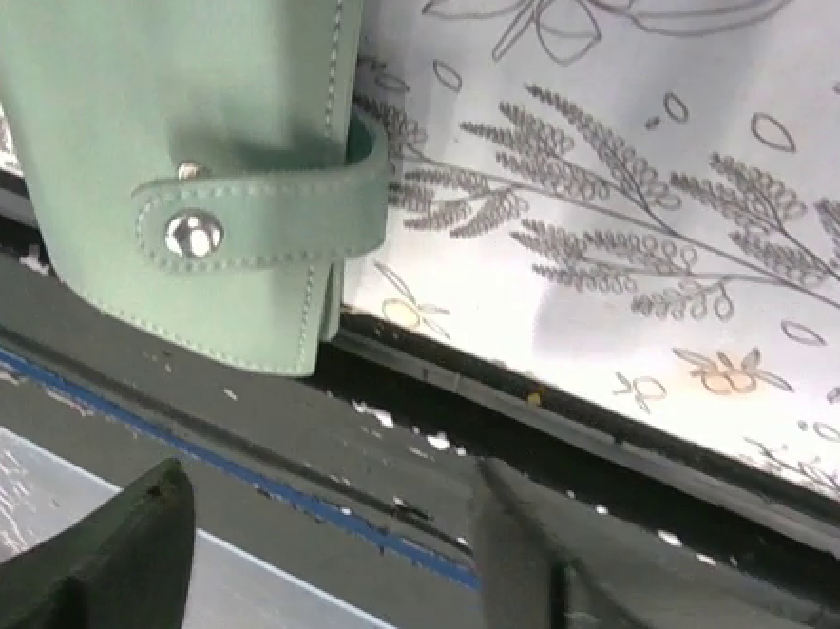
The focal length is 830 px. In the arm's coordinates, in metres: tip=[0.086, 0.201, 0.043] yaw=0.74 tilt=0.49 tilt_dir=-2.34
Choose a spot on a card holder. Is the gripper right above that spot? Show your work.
Card holder: pixel (170, 16)
Going straight down, the gripper lands at: (428, 318)
Error right in the picture ~ -0.040 m
Error up in the picture ~ 0.064 m
Picture right, in the arm's axes = (cos(yaw), sin(yaw)) = (cos(0.74), sin(0.74)) = (0.738, 0.674)
Picture up, in the arm's axes = (-sin(yaw), cos(yaw)) = (-0.674, 0.738)
Move = error right * picture right + error up * picture up = -0.040 * (0.738, 0.674) + 0.064 * (-0.674, 0.738) = (-0.073, 0.020) m
New position = tip + move = (0.086, 0.201) + (-0.073, 0.020) = (0.013, 0.221) m
Length of the move = sqrt((-0.073)**2 + 0.020**2) = 0.076 m
Lined up (within 0.02 m)? 0.076 >= 0.02, so no
